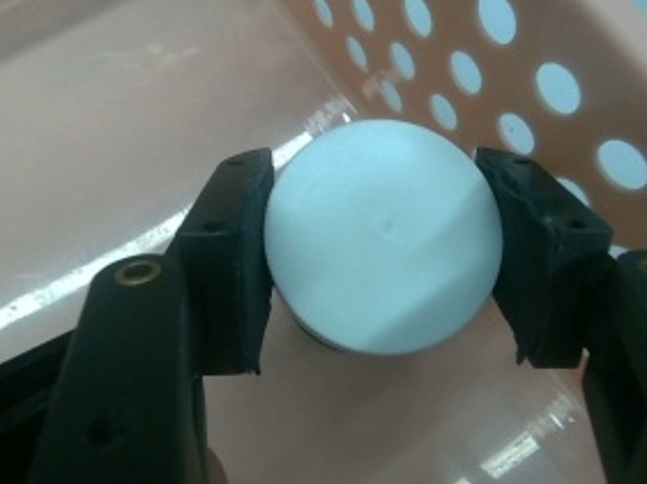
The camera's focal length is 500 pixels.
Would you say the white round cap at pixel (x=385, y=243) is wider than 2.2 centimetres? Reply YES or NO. YES
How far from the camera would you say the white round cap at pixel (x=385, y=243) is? The camera is 3 inches from the white round cap at pixel (x=385, y=243).
